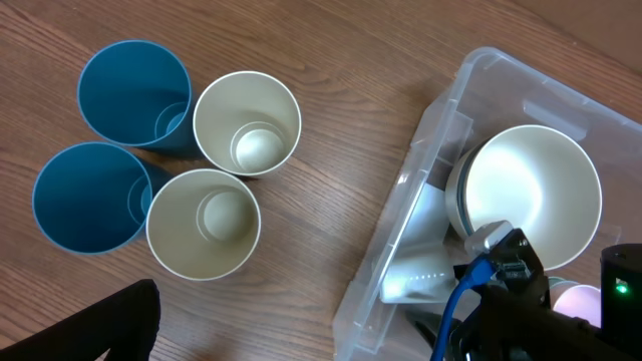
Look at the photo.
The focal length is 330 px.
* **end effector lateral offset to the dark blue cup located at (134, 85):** 18.9 centimeters to the left.
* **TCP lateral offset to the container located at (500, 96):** 21.9 centimeters to the right.
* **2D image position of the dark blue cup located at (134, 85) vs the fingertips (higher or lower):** Higher.
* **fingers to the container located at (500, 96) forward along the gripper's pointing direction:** 33.4 centimeters.
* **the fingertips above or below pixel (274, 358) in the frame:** Above.
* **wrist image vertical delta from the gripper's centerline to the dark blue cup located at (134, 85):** 1.5 centimeters up.
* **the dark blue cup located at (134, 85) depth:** 32.7 centimeters.
